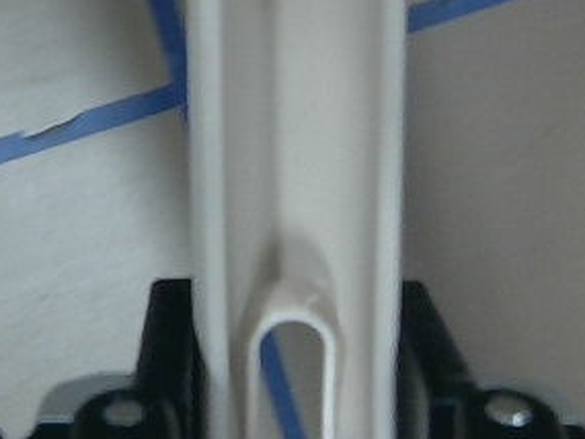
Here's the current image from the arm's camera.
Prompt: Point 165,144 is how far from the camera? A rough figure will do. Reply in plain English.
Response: Maybe 360 mm.

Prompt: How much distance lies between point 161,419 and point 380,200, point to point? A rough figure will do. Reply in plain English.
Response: Somewhere around 47 mm.

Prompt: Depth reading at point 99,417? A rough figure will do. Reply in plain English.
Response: Depth: 111 mm.

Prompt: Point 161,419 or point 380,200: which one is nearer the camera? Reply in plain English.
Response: Point 161,419 is closer to the camera.

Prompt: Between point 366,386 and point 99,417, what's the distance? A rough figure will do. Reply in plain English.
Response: The distance is about 51 mm.

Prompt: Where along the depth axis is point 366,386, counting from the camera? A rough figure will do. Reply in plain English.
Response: The depth is 150 mm.

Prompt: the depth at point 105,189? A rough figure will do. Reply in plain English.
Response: Around 365 mm.

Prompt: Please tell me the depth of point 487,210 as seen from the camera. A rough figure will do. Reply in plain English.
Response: 394 mm.

